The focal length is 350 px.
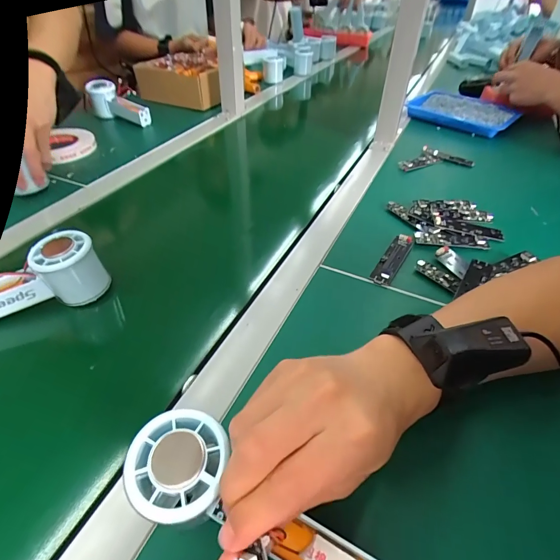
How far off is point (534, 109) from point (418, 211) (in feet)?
1.72

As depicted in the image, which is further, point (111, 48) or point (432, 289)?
point (111, 48)

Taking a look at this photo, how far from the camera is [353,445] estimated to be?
0.17 meters

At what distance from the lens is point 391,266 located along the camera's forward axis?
1.340ft

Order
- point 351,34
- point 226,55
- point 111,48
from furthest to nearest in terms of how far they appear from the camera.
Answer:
point 351,34 > point 111,48 > point 226,55

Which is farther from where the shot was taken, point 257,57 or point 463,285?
point 257,57

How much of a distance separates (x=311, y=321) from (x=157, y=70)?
66.3cm

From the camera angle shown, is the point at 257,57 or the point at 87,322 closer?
the point at 87,322

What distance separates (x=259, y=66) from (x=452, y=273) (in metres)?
0.86

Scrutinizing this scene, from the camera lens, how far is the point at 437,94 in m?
0.87

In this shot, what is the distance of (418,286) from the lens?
39.0 centimetres

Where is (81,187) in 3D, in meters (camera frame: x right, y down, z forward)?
(-0.308, -0.144, 0.541)

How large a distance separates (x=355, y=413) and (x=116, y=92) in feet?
2.64

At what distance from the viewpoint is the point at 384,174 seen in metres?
0.59

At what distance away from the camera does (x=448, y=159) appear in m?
0.64

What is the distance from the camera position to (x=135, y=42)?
989 millimetres

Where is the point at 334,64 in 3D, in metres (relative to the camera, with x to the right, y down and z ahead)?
(0.192, -0.766, 1.241)

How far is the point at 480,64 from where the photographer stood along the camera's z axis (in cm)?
122.2

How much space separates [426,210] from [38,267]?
46.8 centimetres

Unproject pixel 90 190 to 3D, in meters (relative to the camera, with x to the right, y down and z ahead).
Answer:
(-0.297, -0.141, 0.547)

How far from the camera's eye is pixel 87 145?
62.6 centimetres

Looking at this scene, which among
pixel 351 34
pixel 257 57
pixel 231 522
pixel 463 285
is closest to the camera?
pixel 231 522

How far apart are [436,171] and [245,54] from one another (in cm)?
65.2
